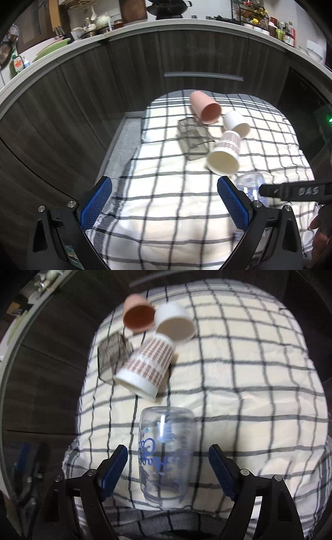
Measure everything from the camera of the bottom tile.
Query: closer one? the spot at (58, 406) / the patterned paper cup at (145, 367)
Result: The patterned paper cup at (145, 367).
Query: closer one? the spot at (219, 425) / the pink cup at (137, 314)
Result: The spot at (219, 425).
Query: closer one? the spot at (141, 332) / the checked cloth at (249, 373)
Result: The checked cloth at (249, 373).
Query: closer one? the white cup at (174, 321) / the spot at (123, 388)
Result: The white cup at (174, 321).
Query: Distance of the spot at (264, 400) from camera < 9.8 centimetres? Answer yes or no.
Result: no
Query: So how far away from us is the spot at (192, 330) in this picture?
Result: The spot at (192, 330) sits about 184 millimetres away.
